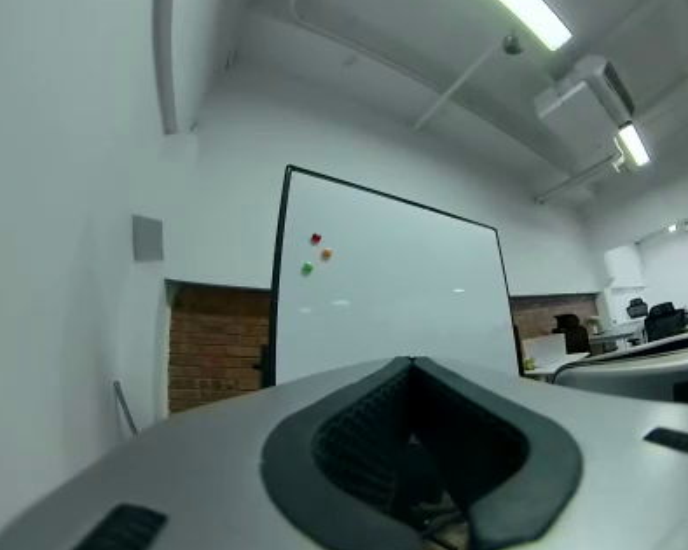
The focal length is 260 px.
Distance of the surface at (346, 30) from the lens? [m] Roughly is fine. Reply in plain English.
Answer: The camera is 1.5m from the surface at (346, 30).
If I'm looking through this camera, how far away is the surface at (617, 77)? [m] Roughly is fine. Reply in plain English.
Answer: Roughly 1.0m.
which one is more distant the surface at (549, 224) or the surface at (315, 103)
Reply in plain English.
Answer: I'd go with the surface at (549, 224).
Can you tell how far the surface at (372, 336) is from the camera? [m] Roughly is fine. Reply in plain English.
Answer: The surface at (372, 336) sits about 0.9m away.
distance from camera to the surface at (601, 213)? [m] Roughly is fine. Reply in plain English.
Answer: Close to 3.2m.
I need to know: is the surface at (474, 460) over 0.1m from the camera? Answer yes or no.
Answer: No.
